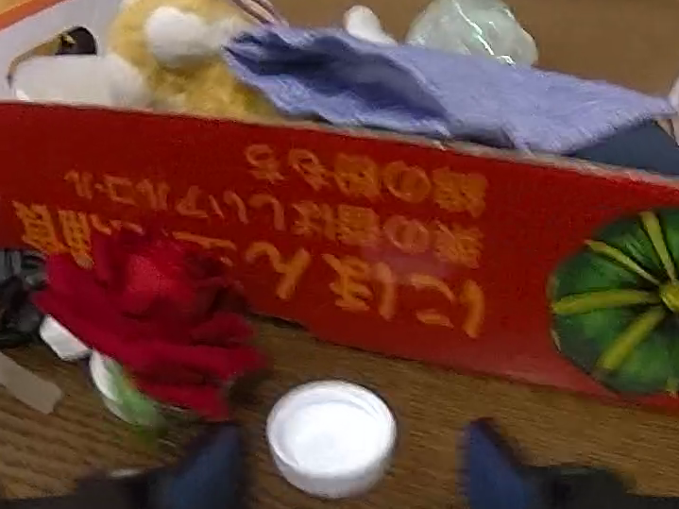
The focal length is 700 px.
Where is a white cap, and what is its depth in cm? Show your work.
Pixel: (332, 439)
Edge pixels: (265, 440), (397, 440)
Apparent size = 397 - 265 = 132 px
True size ≈ 3.1 cm
Distance = focal length * true size / apparent size = 700 * 3.1 / 132 = 16.4 cm
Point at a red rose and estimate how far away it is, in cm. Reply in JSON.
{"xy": [157, 320], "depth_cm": 15.9}
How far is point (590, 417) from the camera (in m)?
0.179
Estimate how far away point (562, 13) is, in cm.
33.4
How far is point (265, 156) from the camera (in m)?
0.169
